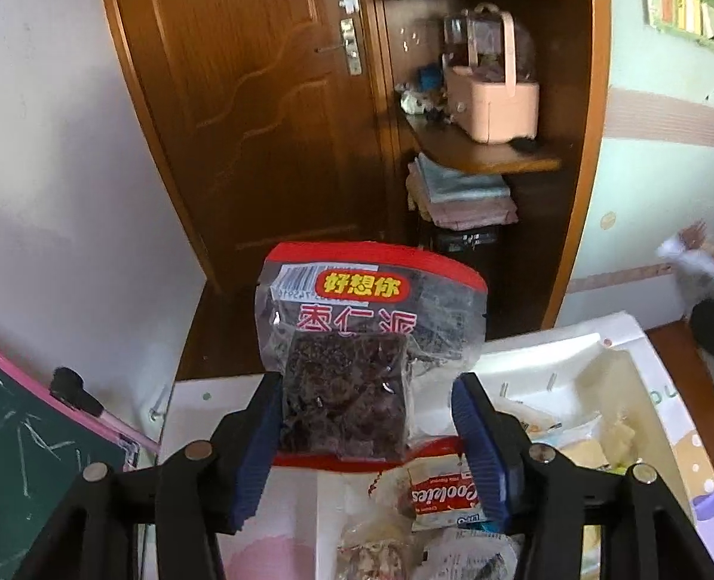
What depth does the camera see the spot at pixel 619,83 at in inches? Use a full sentence. Answer: The estimated depth of the spot at pixel 619,83 from the camera is 20.4 inches.
I want the one farther from the camera, the spot at pixel 368,147 or the spot at pixel 530,235. Use a full sentence. Answer: Seen from the camera, of the spot at pixel 368,147 and the spot at pixel 530,235 the further one is the spot at pixel 368,147.
What distance is the spot at pixel 281,106 from the camera at in inches? Use a full sentence. Answer: The spot at pixel 281,106 has a depth from the camera of 45.0 inches.
please estimate depth for the spot at pixel 571,74
Use inches. Use a full sentence. Answer: Judging by eye, the spot at pixel 571,74 is 22.0 inches from the camera.
Estimate the distance between the camera and the spot at pixel 508,360. Use inches. Use a full sentence. Answer: The camera depth at the spot at pixel 508,360 is 13.2 inches.
Could you estimate how far the spot at pixel 503,399 is from the camera in inches? Use a full sentence. Answer: Relative to the camera, the spot at pixel 503,399 sits at a depth of 14.4 inches.
